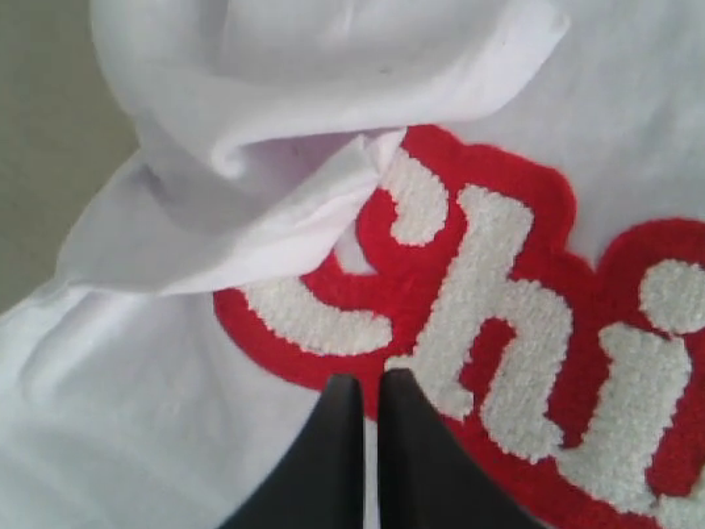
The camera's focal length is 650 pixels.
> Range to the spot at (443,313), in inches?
6.9 in
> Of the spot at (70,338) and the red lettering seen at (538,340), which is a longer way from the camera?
the spot at (70,338)
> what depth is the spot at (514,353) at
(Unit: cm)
16.8 cm
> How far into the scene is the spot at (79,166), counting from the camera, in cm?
21.9 cm
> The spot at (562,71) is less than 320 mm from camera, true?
yes
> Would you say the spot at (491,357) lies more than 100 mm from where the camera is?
yes
